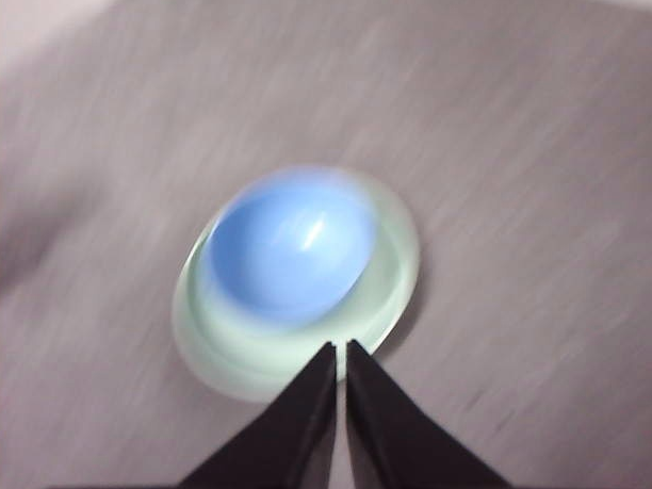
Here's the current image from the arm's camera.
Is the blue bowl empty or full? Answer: It looks empty.
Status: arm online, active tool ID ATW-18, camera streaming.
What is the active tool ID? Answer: The active tool ID is ATW-18.
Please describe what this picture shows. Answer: A blurry view of a blue bowl sitting in a larger pale green dish on a grey-brown surface, with dark gripper fingers at the bottom edge.
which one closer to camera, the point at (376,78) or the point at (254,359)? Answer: The point at (254,359).
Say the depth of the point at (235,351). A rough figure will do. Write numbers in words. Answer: Three hundred ninety-five millimetres.
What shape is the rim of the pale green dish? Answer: Round, looking oval here.
